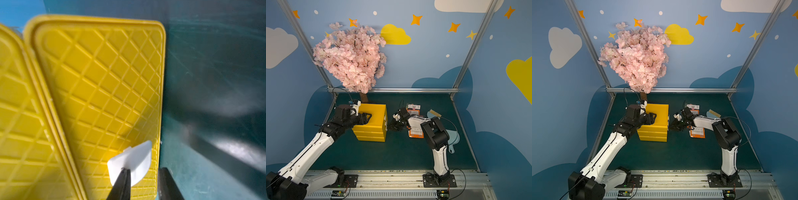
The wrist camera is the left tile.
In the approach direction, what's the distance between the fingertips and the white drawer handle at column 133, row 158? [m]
0.005 metres.
